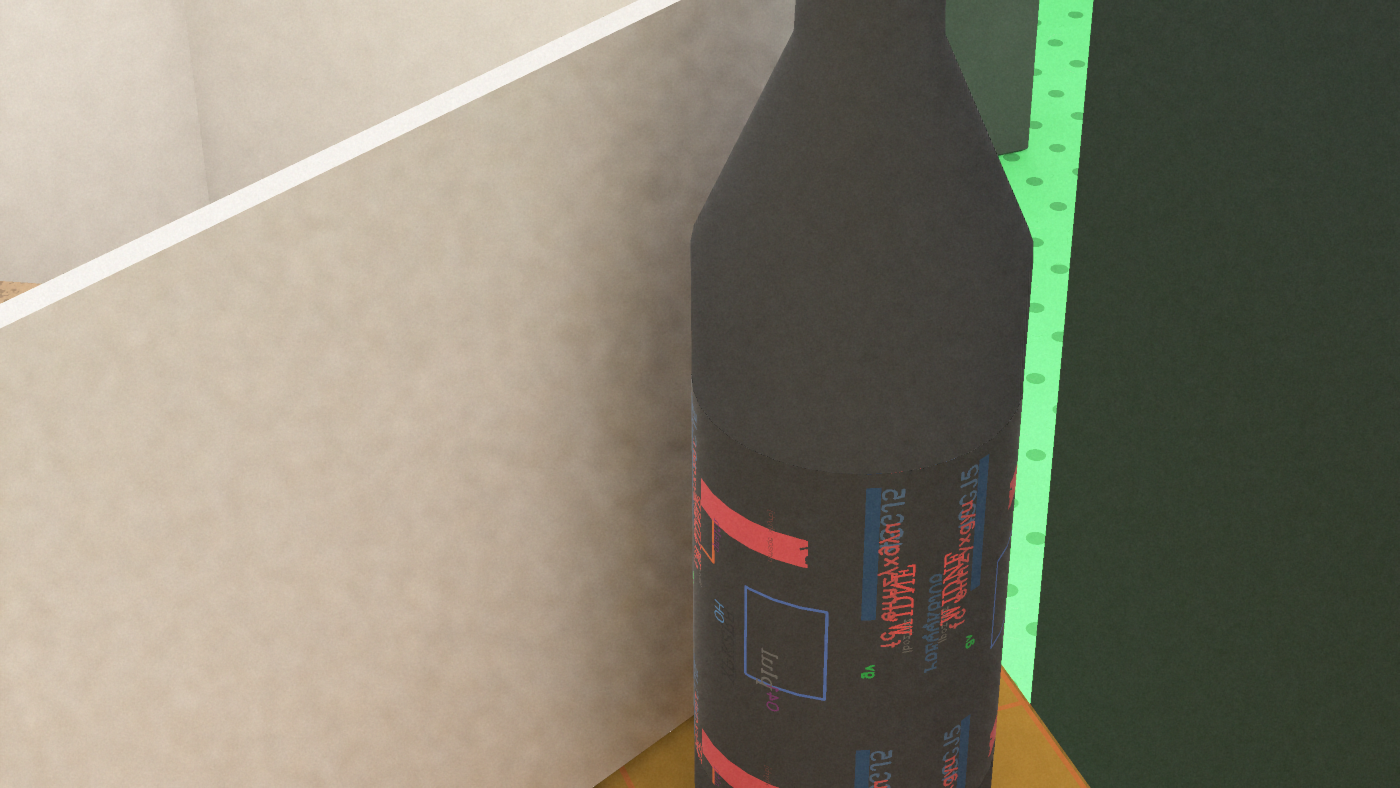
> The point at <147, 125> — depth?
It's roughly 83.6 cm from the lens.
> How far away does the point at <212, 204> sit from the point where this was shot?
The depth is 53.0 cm.
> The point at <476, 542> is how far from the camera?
Roughly 62.7 cm from the viewpoint.
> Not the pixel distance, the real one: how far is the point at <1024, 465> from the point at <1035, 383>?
Roughly 10.5 cm in a straight line.
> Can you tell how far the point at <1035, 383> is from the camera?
I'd estimate 198.0 cm.
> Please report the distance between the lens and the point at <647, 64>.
Approximately 60.4 cm.
